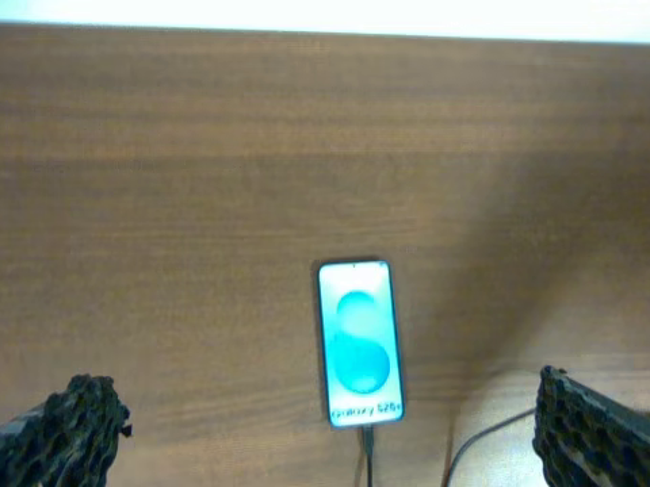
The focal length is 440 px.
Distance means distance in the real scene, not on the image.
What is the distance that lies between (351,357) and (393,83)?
312 mm

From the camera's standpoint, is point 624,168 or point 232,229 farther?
point 624,168

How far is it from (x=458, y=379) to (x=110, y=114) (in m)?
0.452

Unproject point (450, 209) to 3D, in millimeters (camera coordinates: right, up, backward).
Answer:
(140, 39, -489)

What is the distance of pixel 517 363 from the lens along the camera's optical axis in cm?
46.7

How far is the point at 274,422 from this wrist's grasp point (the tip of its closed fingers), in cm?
35.6

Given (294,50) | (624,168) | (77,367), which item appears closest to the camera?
(77,367)

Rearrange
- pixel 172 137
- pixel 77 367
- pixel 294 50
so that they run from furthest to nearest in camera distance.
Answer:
pixel 294 50
pixel 172 137
pixel 77 367

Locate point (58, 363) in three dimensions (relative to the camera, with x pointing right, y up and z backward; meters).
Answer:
(-0.243, -0.110, -0.402)

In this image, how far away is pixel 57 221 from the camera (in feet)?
1.394

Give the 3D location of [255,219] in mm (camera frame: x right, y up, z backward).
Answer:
(-72, 24, -454)

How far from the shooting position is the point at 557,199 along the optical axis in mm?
511

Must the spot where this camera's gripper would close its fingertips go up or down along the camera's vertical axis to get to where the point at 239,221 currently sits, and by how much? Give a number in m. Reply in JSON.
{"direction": "up", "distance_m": 0.057}

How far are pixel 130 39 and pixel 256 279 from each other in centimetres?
29.0

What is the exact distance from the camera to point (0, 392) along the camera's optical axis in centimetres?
39.1

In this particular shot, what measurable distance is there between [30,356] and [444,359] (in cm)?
39.7

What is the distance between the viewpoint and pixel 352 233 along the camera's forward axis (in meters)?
0.466

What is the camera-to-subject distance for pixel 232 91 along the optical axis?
18.72 inches

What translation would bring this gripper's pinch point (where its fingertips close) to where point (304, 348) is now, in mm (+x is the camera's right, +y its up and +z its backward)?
(-21, -70, -342)

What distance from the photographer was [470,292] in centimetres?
47.4

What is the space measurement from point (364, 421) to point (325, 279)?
0.143 meters

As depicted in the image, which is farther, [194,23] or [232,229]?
[194,23]

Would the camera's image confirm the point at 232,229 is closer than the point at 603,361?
Yes

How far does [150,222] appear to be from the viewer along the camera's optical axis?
1.436 ft

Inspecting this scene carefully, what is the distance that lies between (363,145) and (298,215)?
0.109 m

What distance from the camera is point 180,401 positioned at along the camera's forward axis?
412 mm

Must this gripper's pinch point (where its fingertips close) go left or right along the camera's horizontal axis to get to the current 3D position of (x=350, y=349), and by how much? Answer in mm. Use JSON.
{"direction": "right", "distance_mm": 24}
